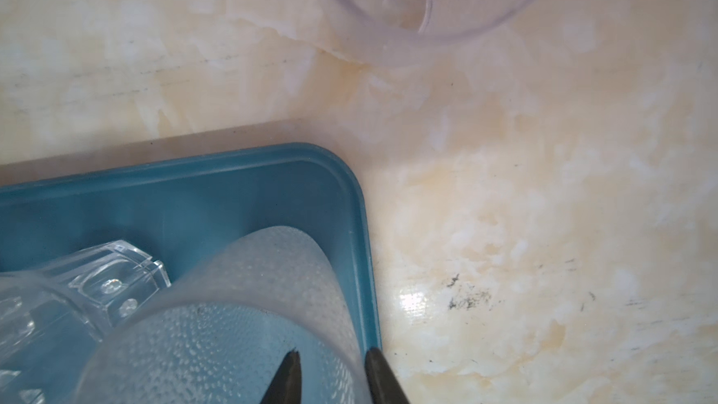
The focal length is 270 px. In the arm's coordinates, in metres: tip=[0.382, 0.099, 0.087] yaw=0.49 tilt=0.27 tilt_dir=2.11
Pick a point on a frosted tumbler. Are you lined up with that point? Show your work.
Frosted tumbler: at (398, 18)
Going straight down, the gripper lands at: (337, 274)
Offset right in the image: about 0.030 m
Offset up in the image: about 0.133 m
Image right, in the arm's axes = (cos(yaw), sin(yaw)) = (cos(0.49), sin(0.49)) = (0.882, 0.471)
Image up, in the arm's axes = (-sin(yaw), cos(yaw)) = (-0.471, 0.882)
Move = offset right * image right + offset up * image up = 0.030 * (0.882, 0.471) + 0.133 * (-0.471, 0.882) = (-0.036, 0.131) m
Target = tip + move = (0.382, 0.099) + (-0.036, 0.131) = (0.346, 0.230) m
Length of the move = sqrt((-0.036)^2 + 0.131^2) = 0.136 m
Lined up (within 0.02 m)? 0.136 >= 0.02, so no
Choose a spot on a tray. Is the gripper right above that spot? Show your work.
Tray: at (181, 206)
Going straight down, the gripper lands at: (337, 274)
Offset right in the image: about -0.090 m
Offset up in the image: about 0.040 m
Image right, in the arm's axes = (cos(yaw), sin(yaw)) = (cos(0.49), sin(0.49)) = (0.882, 0.471)
Image up, in the arm's axes = (-sin(yaw), cos(yaw)) = (-0.471, 0.882)
Move = offset right * image right + offset up * image up = -0.090 * (0.882, 0.471) + 0.040 * (-0.471, 0.882) = (-0.098, -0.007) m
Target = tip + move = (0.382, 0.099) + (-0.098, -0.007) = (0.284, 0.092) m
Length of the move = sqrt((-0.098)^2 + (-0.007)^2) = 0.098 m
Lined up (within 0.02 m)? 0.098 >= 0.02, so no
